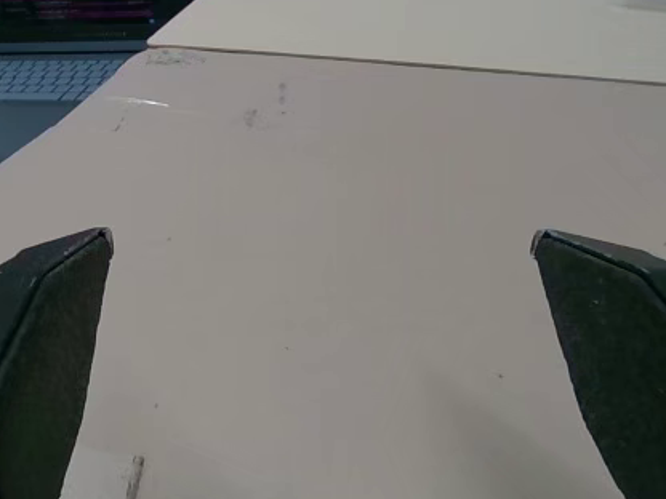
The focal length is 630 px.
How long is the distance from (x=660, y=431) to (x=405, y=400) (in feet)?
0.259

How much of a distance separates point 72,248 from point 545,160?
196 millimetres

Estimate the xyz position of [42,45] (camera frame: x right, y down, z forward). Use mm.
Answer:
(-368, -259, 754)

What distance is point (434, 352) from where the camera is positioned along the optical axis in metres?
0.164

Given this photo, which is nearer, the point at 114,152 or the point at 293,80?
the point at 114,152

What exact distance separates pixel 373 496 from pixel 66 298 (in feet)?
0.268

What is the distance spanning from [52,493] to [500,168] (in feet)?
0.642

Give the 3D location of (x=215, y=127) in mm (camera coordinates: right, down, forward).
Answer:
(-49, -51, 257)

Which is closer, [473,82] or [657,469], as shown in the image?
[657,469]

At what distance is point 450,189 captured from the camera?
0.732ft

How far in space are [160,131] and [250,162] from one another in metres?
0.046

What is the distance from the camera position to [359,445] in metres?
0.142

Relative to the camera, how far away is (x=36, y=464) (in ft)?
0.226

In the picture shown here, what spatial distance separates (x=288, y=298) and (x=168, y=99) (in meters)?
0.141

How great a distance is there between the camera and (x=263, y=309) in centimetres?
17.5

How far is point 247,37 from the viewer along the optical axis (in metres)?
0.334

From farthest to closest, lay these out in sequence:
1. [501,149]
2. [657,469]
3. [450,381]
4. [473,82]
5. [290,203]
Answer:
[473,82]
[501,149]
[290,203]
[450,381]
[657,469]

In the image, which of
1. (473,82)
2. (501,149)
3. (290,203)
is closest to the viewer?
(290,203)

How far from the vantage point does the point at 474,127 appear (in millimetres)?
260

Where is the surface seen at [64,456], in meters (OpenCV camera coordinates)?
(-0.034, 0.026, 0.079)

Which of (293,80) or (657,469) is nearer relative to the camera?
(657,469)

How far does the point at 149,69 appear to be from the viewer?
11.87 inches

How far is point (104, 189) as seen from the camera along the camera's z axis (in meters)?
0.219
